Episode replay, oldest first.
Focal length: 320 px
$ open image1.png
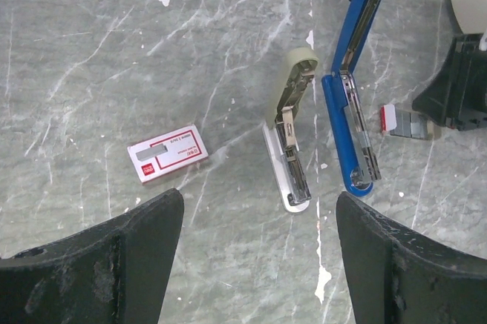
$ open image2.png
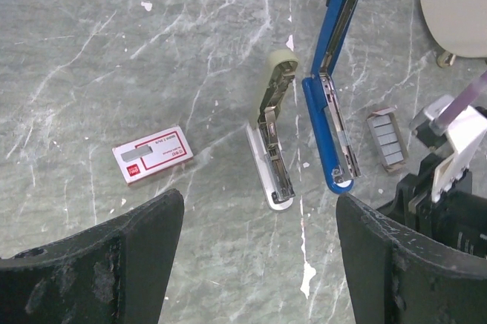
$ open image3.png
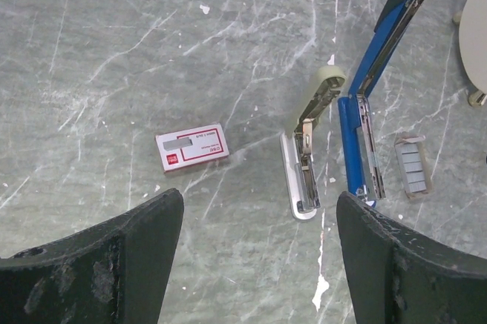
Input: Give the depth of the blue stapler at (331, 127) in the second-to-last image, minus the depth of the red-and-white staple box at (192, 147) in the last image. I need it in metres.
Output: 0.061 meters
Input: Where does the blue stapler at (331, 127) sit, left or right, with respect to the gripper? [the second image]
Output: right
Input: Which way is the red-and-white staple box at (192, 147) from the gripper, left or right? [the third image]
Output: left
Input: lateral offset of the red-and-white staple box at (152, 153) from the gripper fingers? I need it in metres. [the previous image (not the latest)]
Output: left 0.113 meters
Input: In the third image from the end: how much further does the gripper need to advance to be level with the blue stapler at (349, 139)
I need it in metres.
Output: 0.180 meters
